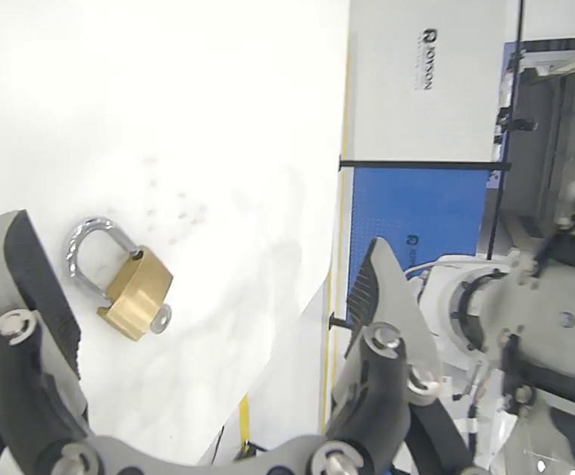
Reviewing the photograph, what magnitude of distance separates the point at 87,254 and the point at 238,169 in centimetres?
15.9

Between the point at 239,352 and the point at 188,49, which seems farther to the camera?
the point at 239,352

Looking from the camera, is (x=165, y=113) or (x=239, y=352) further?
(x=239, y=352)

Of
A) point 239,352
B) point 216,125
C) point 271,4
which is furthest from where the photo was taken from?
point 239,352

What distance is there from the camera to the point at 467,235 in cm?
292.4

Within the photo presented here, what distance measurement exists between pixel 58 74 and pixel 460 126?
2934mm

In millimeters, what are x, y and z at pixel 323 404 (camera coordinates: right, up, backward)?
(370, -1754, -3902)

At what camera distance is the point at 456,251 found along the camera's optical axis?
2981mm

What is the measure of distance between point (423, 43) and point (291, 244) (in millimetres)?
2649

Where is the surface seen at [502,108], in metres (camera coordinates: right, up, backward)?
(1.402, 0.846, -2.596)

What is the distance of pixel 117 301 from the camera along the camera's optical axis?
17.5 cm

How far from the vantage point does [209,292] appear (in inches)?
11.29

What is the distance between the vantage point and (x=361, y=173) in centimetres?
305.6

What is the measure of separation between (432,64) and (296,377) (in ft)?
8.15

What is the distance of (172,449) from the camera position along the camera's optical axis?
279 millimetres

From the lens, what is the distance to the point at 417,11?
251.9 cm

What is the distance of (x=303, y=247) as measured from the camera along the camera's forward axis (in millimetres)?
516
